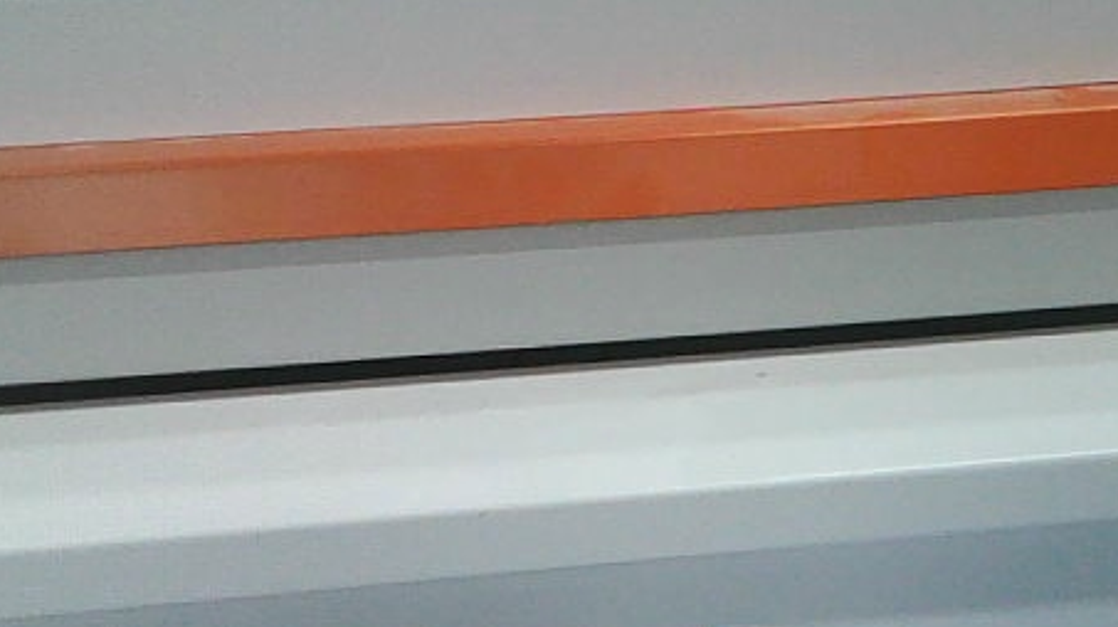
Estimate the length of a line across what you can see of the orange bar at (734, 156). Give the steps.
True size ≈ 2.6 cm
Edge pixels: (732, 110), (738, 211)
Apparent size = √((738 − 732)² + (211 − 110)²) = 101 px
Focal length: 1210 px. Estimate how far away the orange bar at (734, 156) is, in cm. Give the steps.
Distance from the camera = focal length × true size / apparent size = 1210 × 2.6 / 101 = 31.1 cm
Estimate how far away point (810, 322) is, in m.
0.343
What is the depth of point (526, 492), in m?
0.293
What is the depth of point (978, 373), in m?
0.328
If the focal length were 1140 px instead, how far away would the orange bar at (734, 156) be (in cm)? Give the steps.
Distance from the camera = focal length × true size / apparent size = 1140 × 2.6 / 101 = 29.3 cm
